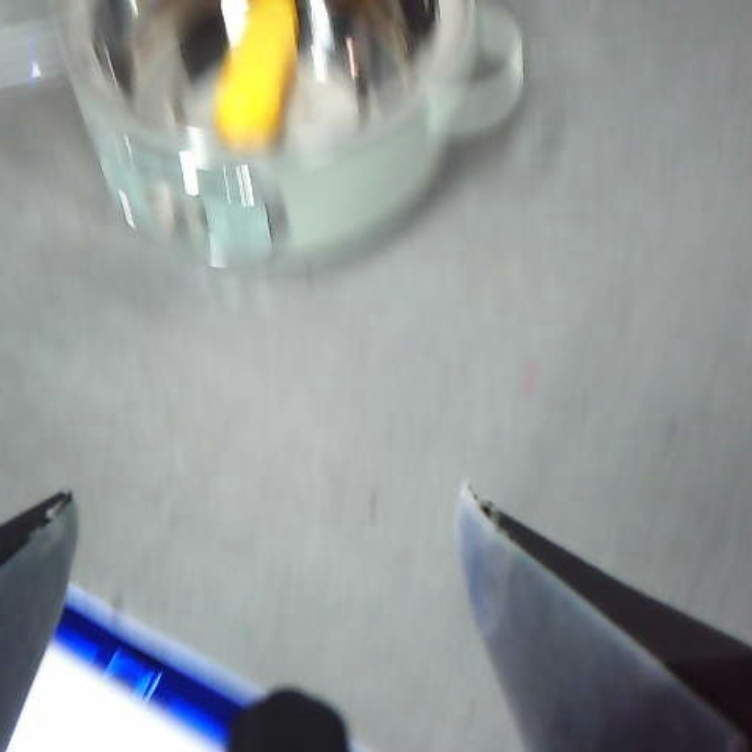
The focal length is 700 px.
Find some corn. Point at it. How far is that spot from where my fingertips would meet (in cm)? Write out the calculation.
Where the fingertips would meet: at (284, 543), depth ≈ 12.3 cm
Corn: at (257, 65), depth ≈ 45.5 cm
Ahead = object depth − fingertip depth = 45.5 − 12.3 = 33.2 cm
Right of the fingertips ≈ -1.5 cm
Down from the fingertips ≈ -22.8 cm
Straight-line distance = √(ahead² + right² + down²) = √(33.2² + (-1.5)² + (-22.8)²) = 40.3 cm
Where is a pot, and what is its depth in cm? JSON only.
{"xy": [362, 173], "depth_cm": 38.9}
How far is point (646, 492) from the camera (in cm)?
41.9
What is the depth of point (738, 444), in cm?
42.7
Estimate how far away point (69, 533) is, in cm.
12.2
